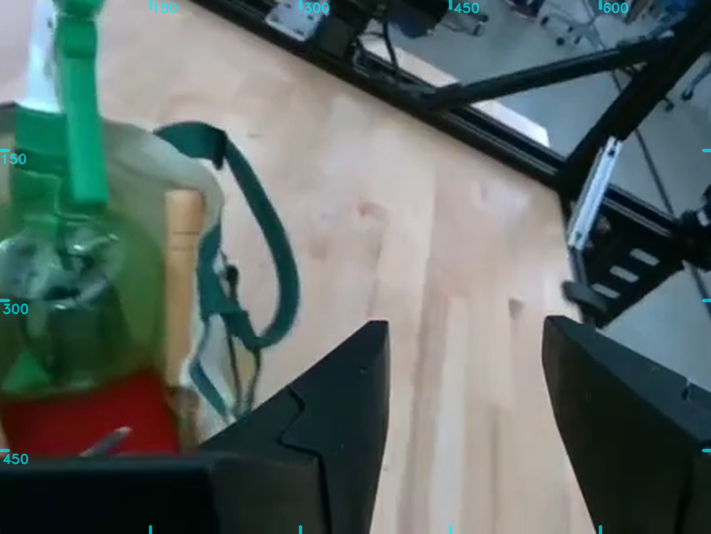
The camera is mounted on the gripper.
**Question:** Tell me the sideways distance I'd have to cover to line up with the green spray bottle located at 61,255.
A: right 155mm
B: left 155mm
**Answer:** B

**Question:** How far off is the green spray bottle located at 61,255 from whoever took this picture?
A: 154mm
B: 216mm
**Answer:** B

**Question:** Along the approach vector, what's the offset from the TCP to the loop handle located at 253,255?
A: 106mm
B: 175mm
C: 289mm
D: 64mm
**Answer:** C

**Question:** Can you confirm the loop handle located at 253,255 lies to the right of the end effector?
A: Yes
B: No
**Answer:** B

